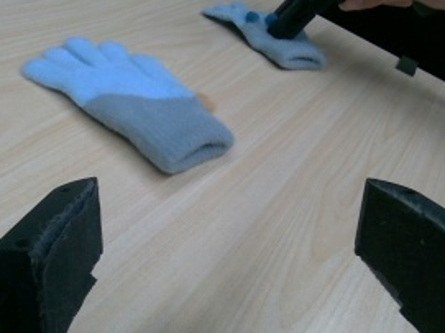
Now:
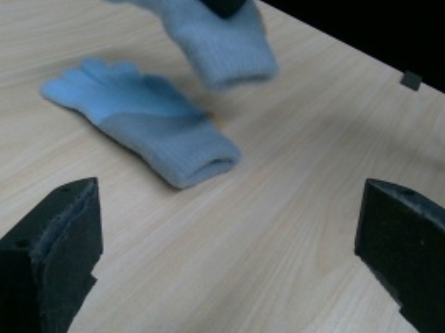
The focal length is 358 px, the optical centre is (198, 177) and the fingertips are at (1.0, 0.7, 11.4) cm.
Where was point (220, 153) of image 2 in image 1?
[213, 137]
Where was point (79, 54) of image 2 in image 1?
[64, 33]
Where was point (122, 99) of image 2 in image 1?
[109, 80]
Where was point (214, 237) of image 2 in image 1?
[206, 224]
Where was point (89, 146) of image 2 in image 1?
[74, 129]
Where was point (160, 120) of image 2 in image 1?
[149, 102]
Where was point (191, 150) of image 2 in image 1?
[182, 134]
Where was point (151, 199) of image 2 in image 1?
[140, 185]
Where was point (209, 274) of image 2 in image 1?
[200, 264]
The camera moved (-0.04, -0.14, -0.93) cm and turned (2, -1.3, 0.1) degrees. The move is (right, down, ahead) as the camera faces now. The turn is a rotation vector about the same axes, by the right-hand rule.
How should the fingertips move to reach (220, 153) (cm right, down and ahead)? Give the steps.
Match in image 1: (213, 137)
Lens distortion: small
Without the rotation = (213, 137) rotated by (-2, 1.3, -0.1) degrees = (221, 150)
Shift in y = 150 - 153 = -3 px, too small to triangulate
Depth by eye ≈ 20.9 cm
Right of the camera = (x - centre x) · depth / focal length = (220 - 198) · 20.9 / 358 = 1.3 cm
Down from the camera = (y - centre y) · depth / focal length = (153 - 177) · 20.9 / 358 = -1.4 cm
Offset = (right, down, depth) - fingertips = (1.3, -1.4, 20.9) - (1.0, 0.7, 11.4) = (0.3, -2.1, 9.5) cm
Between the fingers? no
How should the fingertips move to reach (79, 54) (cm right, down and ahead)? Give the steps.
Match in image 1: (64, 33)
Lens distortion: small
Without the rotation = (64, 33) rotated by (-2, 1.3, -0.1) degrees = (75, 49)
Shift in y = 49 - 54 = -5 px, too small to triangulate
Depth by eye ≈ 28.0 cm
Right of the camera = (x - centre x) · depth / focal length = (79 - 198) · 28.0 / 358 = -9.3 cm
Down from the camera = (y - centre y) · depth / focal length = (54 - 177) · 28.0 / 358 = -9.6 cm
Offset = (right, down, depth) - fingertips = (-9.3, -9.6, 28.0) - (1.0, 0.7, 11.4) = (-10.3, -10.3, 16.6) cm
Between the fingers? no
